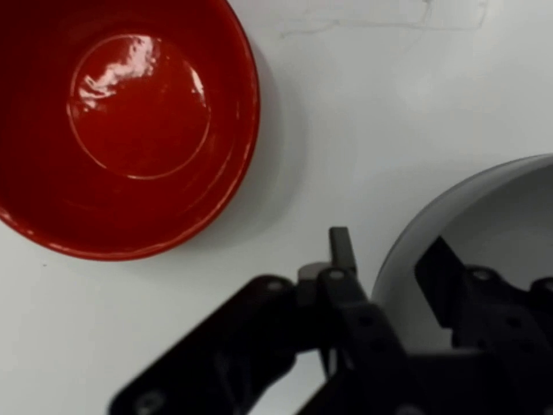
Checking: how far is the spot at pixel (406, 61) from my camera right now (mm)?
245 mm

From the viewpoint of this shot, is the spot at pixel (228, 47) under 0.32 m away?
yes

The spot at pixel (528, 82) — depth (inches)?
9.4 in

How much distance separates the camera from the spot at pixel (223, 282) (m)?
0.282 m

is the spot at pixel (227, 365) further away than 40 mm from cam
yes

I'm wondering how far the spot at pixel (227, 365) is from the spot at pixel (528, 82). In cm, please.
24.2 cm

